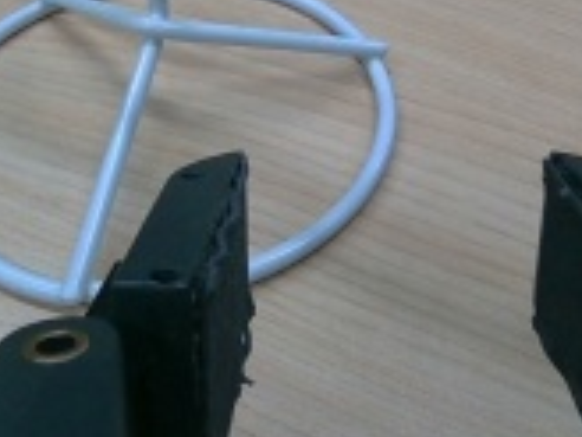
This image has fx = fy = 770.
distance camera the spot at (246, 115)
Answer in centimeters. 22.4 centimeters
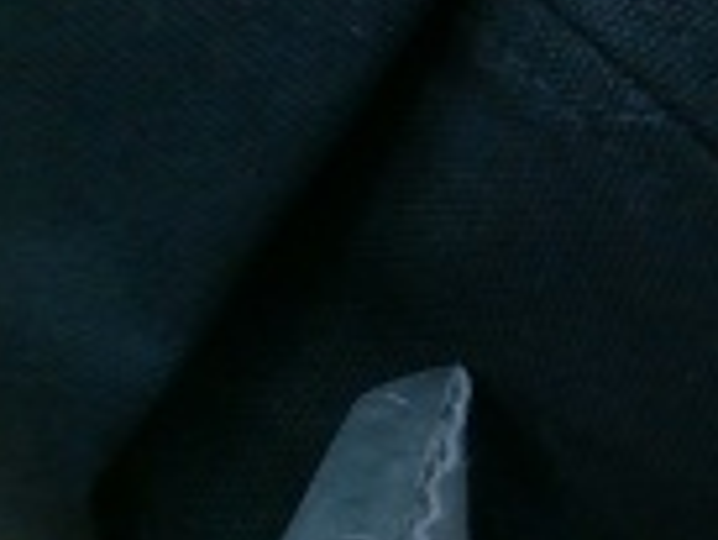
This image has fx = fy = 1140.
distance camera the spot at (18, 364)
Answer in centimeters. 12.1 centimeters
